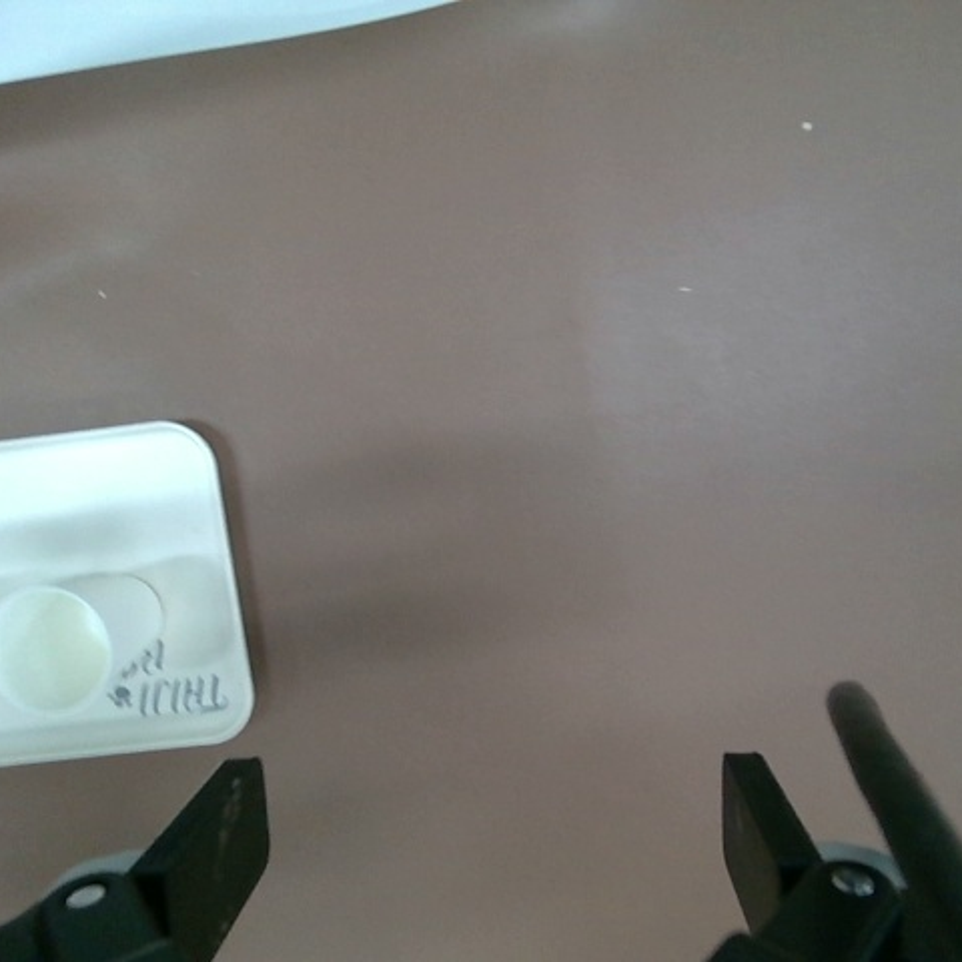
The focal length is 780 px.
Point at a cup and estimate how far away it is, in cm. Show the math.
Position in the image: (49, 642)
Endpoints: (3, 694), (89, 607)
Size in the image = √((89 − 3)² + (694 − 607)²) = 122 px
Real size ≈ 7.1 cm
Distance = focal length × real size / size in the image = 780 × 7.1 / 122 = 45.4 cm
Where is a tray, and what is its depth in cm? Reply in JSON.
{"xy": [101, 502], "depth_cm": 52.0}
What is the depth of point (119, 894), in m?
0.105
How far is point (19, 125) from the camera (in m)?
0.498
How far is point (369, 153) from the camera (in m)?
0.495
